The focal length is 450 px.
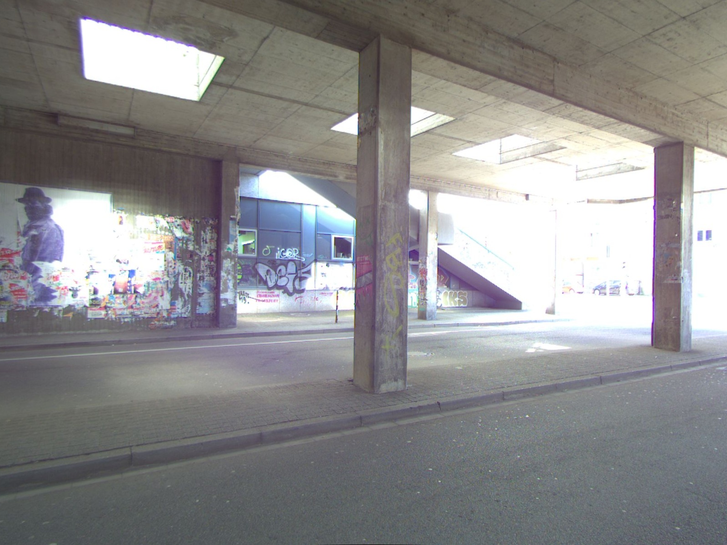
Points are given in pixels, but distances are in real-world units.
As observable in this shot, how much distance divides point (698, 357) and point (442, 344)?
185 inches

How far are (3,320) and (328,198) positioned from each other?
980cm

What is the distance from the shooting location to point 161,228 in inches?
463

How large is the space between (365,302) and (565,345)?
6.34 metres

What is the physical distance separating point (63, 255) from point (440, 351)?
29.6 feet

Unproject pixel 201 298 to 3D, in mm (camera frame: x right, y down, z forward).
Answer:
(-4395, 689, 12305)

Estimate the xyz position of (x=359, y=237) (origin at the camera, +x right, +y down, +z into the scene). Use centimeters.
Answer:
(-4, -40, 545)

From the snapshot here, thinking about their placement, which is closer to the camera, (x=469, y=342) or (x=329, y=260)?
(x=469, y=342)

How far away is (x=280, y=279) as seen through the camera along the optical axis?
16990 millimetres

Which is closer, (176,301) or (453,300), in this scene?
(176,301)

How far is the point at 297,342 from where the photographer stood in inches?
392

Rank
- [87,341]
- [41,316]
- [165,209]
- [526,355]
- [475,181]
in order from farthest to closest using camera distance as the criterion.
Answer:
[475,181] > [165,209] > [41,316] > [87,341] > [526,355]

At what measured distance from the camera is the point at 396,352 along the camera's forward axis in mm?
8730

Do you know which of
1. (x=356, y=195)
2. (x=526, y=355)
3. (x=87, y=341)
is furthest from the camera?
(x=87, y=341)

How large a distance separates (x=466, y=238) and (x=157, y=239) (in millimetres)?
12406

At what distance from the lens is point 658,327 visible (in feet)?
29.5

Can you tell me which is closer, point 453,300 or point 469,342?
point 469,342

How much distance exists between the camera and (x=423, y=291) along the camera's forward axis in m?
15.9

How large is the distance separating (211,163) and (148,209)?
2.06 meters

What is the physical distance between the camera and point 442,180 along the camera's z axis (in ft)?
53.4

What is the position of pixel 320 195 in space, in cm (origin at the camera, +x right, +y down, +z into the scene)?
(-172, -291, 1780)

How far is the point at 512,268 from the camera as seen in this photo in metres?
20.7

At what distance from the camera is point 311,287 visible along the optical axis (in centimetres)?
1767
